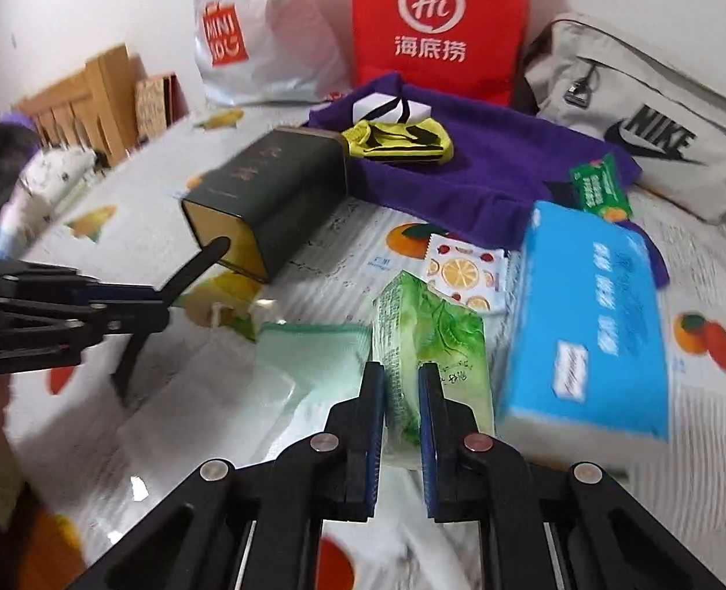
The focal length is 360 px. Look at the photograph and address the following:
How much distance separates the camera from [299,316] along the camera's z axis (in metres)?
0.237

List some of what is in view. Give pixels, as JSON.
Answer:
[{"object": "green tissue pack", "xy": [429, 346]}]

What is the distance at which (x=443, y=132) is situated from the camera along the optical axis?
0.315m

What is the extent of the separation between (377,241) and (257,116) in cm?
32.7

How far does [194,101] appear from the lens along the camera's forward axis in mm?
727

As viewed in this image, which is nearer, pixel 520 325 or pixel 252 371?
pixel 520 325

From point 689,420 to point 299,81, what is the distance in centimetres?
57.3

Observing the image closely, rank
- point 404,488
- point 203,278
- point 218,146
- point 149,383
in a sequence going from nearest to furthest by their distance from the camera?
point 404,488 < point 149,383 < point 203,278 < point 218,146

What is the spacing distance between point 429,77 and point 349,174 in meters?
0.242

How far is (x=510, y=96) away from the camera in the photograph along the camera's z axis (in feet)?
1.286

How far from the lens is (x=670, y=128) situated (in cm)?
26.1

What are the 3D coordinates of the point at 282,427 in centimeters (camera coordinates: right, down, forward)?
(-4.6, 7.3, 18.7)

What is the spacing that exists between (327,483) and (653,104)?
465 mm

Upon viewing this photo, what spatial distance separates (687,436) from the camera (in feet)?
0.488

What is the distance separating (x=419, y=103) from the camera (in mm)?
377

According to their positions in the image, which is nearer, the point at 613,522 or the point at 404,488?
the point at 613,522

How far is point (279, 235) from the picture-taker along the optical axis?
0.240m

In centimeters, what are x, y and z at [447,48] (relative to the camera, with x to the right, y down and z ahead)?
(10.0, -31.5, 36.8)
